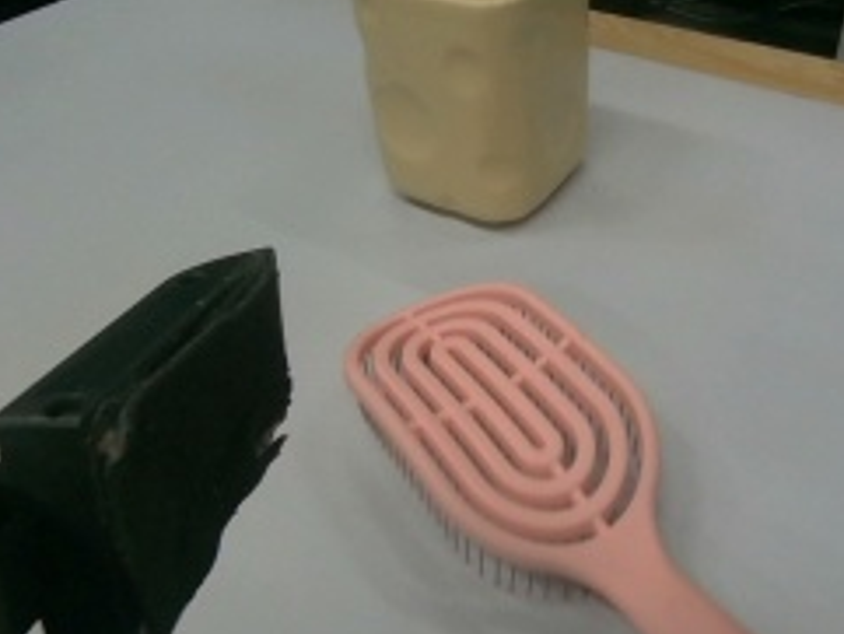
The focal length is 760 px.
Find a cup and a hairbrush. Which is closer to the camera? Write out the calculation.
Cup: pixel (474, 64), depth ≈ 29.7 cm
Hairbrush: pixel (520, 436), depth ≈ 22.7 cm
Depths: 22.7 < 29.7
Answer: hairbrush
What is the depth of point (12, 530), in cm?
6.2
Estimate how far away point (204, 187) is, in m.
0.391
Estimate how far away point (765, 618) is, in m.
0.214
